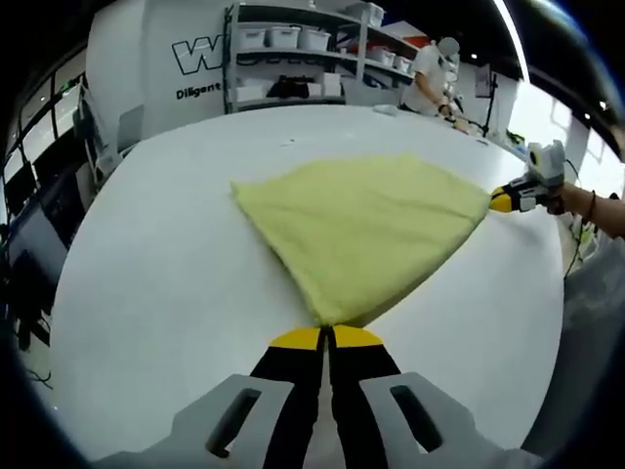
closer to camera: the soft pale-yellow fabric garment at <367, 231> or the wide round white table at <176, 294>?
Closer: the wide round white table
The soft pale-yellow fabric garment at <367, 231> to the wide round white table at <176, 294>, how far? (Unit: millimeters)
I'd say 179 mm.
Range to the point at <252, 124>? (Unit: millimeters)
556 mm from the camera.
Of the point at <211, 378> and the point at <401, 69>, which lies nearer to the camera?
The nearer one is the point at <211, 378>.
